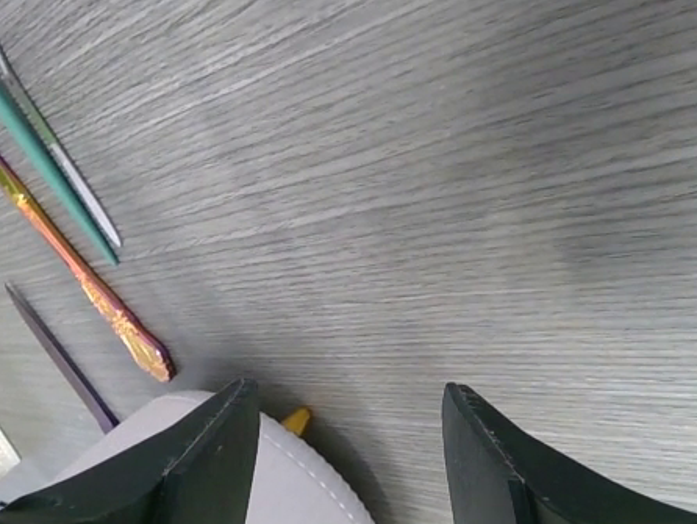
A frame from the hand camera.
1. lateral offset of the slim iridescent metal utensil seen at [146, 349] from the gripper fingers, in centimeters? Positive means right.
-10.2
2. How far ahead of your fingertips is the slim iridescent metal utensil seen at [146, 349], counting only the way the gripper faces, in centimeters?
9.7
